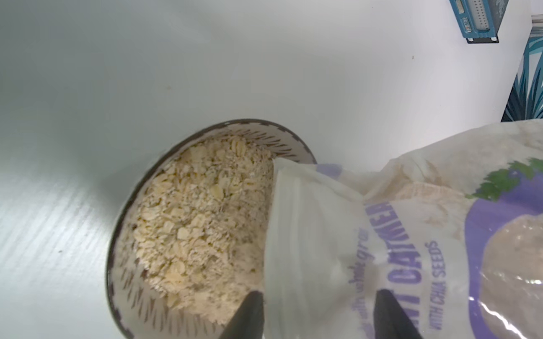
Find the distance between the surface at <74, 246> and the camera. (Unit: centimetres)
16.5 centimetres from the camera.

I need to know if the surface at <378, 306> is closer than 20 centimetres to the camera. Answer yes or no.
Yes

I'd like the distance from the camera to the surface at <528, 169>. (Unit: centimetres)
Roughly 10.2 centimetres from the viewpoint.

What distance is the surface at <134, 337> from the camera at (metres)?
Around 0.132 metres.

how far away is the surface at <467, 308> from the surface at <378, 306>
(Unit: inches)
~1.3 inches

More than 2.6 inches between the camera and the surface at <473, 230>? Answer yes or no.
Yes

